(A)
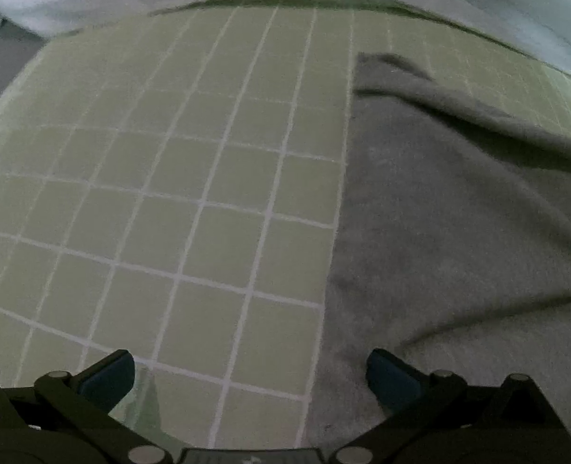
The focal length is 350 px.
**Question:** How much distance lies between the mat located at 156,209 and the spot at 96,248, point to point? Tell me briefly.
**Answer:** Close to 4.2 cm.

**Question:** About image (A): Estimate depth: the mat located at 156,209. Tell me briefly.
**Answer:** Approximately 18.9 cm.

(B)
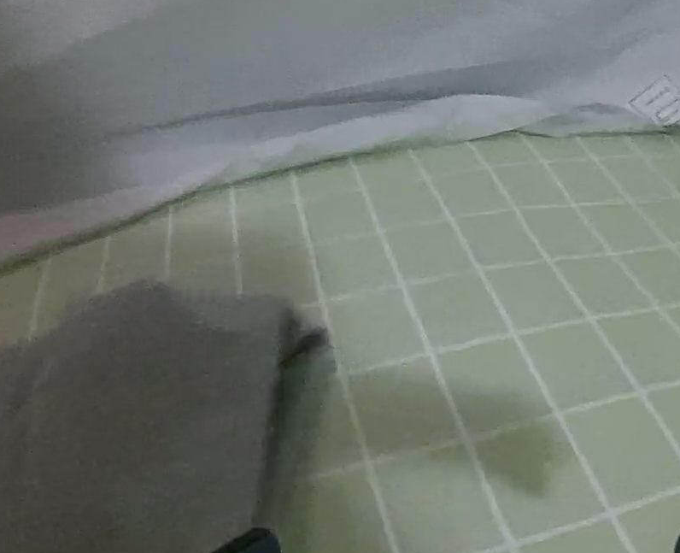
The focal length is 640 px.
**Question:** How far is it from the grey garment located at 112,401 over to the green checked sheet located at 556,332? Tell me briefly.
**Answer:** Roughly 19.2 cm in a straight line.

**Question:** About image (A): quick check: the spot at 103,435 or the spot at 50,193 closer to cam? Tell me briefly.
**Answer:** It's the spot at 103,435.

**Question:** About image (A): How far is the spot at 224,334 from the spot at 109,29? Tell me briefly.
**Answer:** About 33.8 cm apart.

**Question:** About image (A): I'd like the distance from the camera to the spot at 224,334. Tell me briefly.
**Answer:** About 16.1 cm.

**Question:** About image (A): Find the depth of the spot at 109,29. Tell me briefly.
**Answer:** Looks like 29.3 cm.

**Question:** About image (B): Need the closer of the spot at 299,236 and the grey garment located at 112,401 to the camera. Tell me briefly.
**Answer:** the grey garment located at 112,401

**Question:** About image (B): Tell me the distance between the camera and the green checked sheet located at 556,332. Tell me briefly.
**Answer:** Around 25.9 cm.

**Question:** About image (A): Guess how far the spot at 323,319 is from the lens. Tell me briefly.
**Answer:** About 17.0 cm.

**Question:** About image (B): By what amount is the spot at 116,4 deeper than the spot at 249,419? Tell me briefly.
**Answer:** Roughly 7.5 cm farther from the camera.

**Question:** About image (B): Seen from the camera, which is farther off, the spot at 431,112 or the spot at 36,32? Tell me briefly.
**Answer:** The spot at 431,112 is more distant.

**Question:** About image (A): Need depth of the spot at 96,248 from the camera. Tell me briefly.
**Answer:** Roughly 17.7 cm from the viewpoint.

